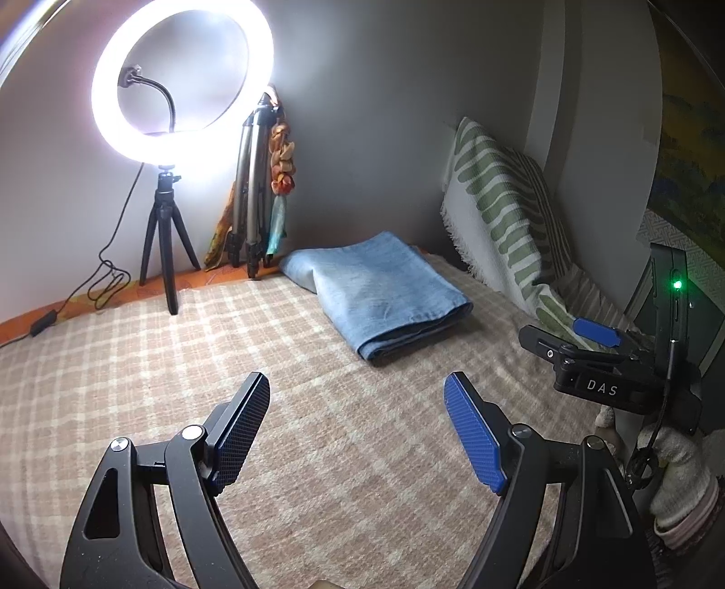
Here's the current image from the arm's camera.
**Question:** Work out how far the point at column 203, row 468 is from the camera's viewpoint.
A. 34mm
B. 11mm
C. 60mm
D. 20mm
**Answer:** C

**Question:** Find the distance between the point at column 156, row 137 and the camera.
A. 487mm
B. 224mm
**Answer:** B

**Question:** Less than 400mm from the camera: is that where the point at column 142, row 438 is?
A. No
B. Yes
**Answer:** B

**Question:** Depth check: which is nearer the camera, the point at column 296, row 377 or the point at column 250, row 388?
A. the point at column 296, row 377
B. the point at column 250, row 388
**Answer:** B

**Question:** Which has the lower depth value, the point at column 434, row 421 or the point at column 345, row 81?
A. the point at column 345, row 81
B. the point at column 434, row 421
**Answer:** B

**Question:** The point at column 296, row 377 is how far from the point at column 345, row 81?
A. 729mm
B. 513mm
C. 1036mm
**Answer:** B

